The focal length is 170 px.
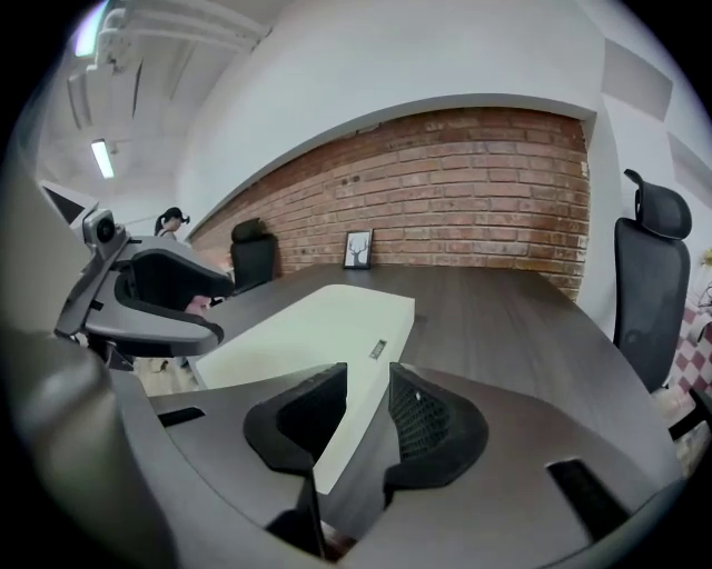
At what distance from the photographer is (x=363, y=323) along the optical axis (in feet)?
0.843

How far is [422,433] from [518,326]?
35.3 cm

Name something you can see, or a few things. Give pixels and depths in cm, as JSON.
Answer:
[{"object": "folder", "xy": [310, 327], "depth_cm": 25.4}]

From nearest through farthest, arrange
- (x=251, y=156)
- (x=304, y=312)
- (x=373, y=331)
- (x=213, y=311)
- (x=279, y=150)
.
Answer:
(x=373, y=331), (x=304, y=312), (x=213, y=311), (x=279, y=150), (x=251, y=156)

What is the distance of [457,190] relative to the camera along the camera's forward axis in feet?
1.881

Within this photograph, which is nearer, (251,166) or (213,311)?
(213,311)

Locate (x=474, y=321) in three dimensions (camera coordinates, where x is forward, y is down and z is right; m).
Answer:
(0.314, 0.080, 0.230)

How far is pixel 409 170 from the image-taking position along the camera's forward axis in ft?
2.055

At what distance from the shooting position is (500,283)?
0.462 meters

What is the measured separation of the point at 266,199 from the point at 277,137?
486 mm

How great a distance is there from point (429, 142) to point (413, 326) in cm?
71.9

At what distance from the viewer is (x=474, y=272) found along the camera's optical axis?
0.582m

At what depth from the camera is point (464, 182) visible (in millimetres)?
550

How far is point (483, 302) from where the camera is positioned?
37.8 cm

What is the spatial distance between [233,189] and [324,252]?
38.48 inches

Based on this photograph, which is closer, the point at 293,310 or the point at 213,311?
the point at 293,310

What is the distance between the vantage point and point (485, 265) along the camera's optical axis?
0.618m

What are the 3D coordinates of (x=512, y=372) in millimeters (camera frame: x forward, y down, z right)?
(181, 129, 214)
